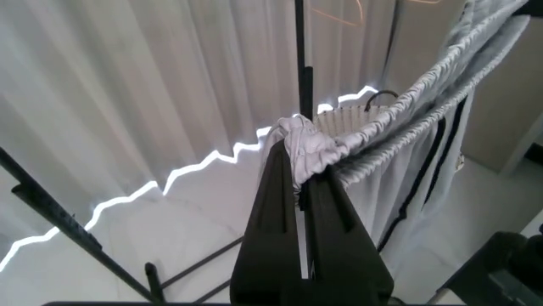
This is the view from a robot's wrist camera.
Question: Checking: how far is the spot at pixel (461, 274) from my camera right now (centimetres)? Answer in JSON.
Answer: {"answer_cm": 55.8}

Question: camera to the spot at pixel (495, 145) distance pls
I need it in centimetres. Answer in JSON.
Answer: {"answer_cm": 134.8}

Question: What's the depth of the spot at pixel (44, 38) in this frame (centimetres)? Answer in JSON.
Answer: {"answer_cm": 93.3}

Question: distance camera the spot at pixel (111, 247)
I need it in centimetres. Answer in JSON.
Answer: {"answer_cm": 128.3}

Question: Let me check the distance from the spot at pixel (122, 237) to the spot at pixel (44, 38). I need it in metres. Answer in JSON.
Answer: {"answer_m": 0.887}

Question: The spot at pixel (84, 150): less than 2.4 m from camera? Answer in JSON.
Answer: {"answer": true}

